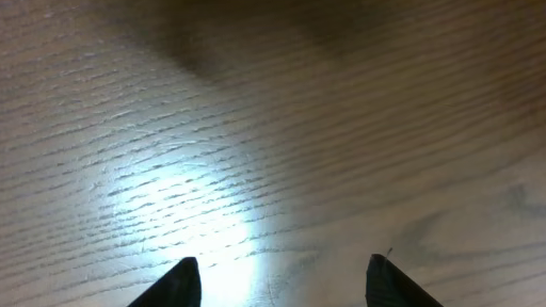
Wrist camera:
distance from camera to the spot at pixel <134, 262>?
The estimated depth of the spot at pixel <134, 262> from the camera is 0.178 metres.
depth of the spot at pixel <217, 188>
The range from the camera to the spot at pixel <217, 188> is 0.173 metres.
Check whether the spot at pixel <278, 174> lies at a greater depth than the spot at pixel <327, 287>.
No.
Find the distance between the spot at pixel <296, 211> and the camera.
The distance between the camera and the spot at pixel <296, 211> comes out to 0.186 metres.
So how far away from us is the spot at pixel <183, 179> in this picture?
The depth of the spot at pixel <183, 179> is 0.168 metres.
Range to the spot at pixel <50, 241>?
The spot at pixel <50, 241> sits 0.166 metres from the camera.
